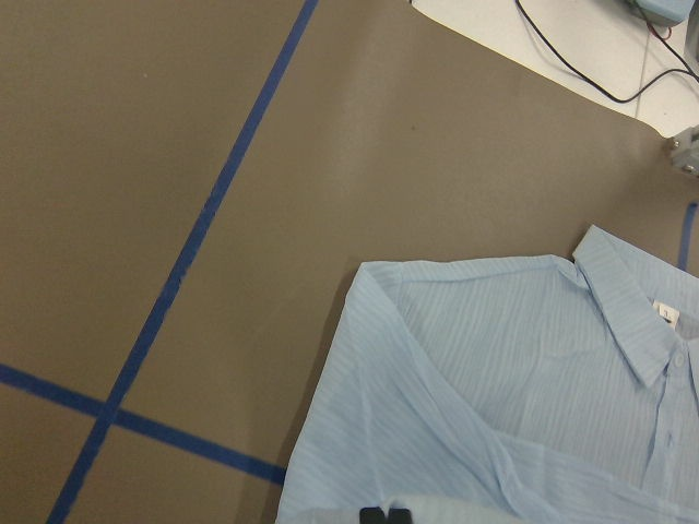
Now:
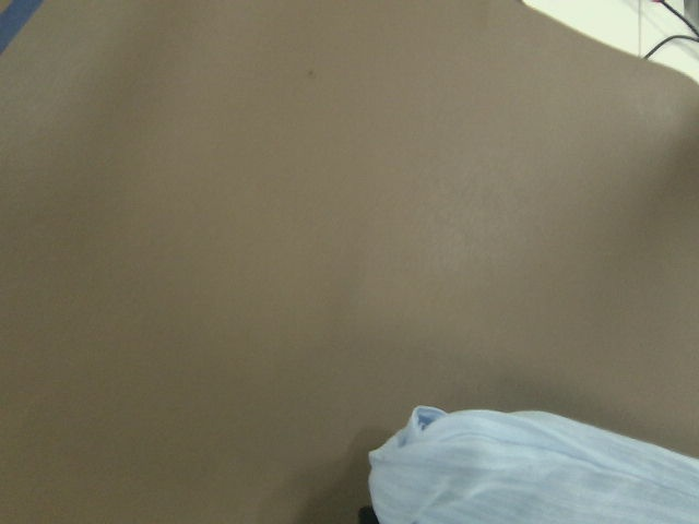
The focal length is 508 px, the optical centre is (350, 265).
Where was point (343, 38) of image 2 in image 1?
[432, 105]
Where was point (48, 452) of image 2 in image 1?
[302, 314]
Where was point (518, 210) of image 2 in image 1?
[526, 211]
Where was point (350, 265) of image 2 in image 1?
[432, 238]
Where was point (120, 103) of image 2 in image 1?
[319, 147]
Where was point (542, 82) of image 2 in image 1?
[549, 130]
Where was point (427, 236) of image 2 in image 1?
[473, 224]
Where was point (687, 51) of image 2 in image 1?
[682, 82]
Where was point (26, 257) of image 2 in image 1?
[285, 226]
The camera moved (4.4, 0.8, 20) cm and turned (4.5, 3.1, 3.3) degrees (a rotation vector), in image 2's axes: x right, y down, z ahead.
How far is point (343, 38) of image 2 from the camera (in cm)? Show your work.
In image 1: (432, 105)
Lens distortion: small
With the camera's turn undone = (432, 105) rotated by (-4.5, -3.1, -3.3) degrees = (395, 145)
Disparity in y = 145 - 38 = 107 px
Pixels from centre = 145 - 265 = -120 px
Depth = (focal length * move down - pixels from centre * move ahead) / disparity = (508 * 0.8 - (-120) * 20) / 107 = (406.4 - (-2400)) / 107 = 2806.4 / 107 = 26.2 cm
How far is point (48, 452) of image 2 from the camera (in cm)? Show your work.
In image 1: (302, 314)
Lens distortion: small
With the camera's turn undone = (302, 314) rotated by (-4.5, -3.1, -3.3) degrees = (278, 359)
Disparity in x = 278 - 48 = 230 px
Pixels from centre = 278 - 350 = -72 px
Depth = (focal length * move right - pixels from centre * move ahead) / disparity = (508 * 4.4 - (-72) * 20) / 230 = (2235.2 - (-1440)) / 230 = 3675.2 / 230 = 16.0 cm
